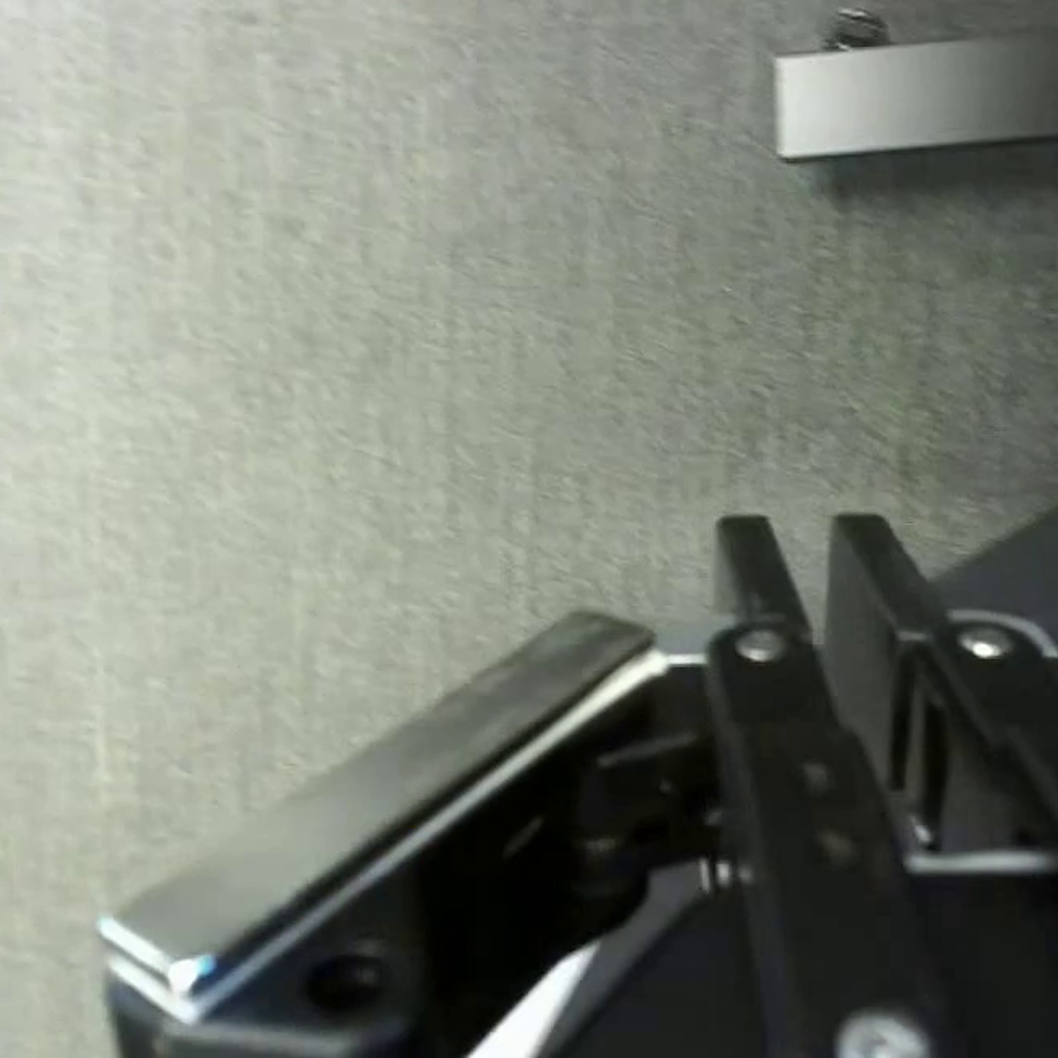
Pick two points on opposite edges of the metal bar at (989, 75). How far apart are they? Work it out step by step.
Actual size ≈ 7.0 cm
Opposite edges: (986, 38), (996, 144)
Size in pixels = √((996 - 986)² + (144 - 38)²) = 106 px
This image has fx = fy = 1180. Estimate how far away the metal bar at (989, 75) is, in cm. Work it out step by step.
Depth = focal length · actual size / size in pixels = 1180 · 7.0 / 106 = 77.9 cm
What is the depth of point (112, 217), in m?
1.105
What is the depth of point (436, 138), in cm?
99.6
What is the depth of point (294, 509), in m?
1.085
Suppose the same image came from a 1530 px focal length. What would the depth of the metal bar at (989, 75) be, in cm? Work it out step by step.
Depth = focal length · actual size / size in pixels = 1530 · 7.0 / 106 = 101.0 cm
